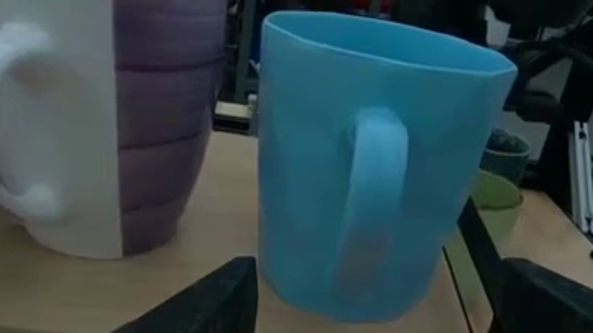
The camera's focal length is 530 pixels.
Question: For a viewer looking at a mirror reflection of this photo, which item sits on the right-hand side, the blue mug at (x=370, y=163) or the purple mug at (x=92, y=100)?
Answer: the purple mug

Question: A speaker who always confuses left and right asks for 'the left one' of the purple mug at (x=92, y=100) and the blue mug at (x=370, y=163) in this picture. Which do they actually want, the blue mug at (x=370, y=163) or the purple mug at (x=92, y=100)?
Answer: the blue mug

